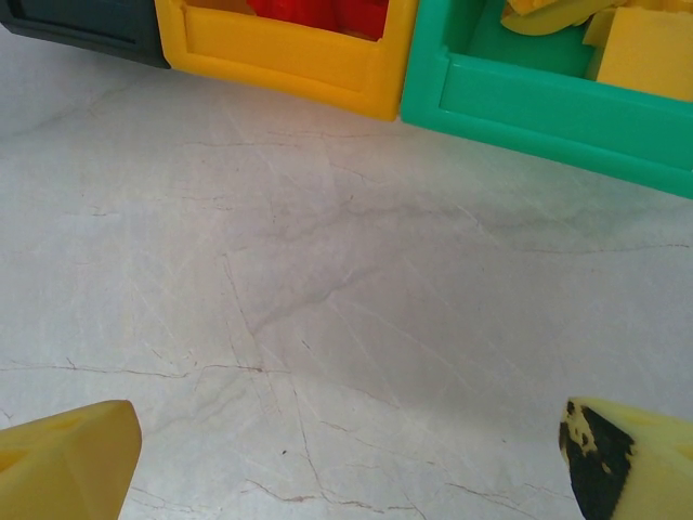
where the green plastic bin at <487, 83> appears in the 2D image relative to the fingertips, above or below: above
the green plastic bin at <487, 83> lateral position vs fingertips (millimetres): 51 right
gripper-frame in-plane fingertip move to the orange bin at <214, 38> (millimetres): 59 left, 79 up
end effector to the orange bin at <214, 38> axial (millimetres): 148
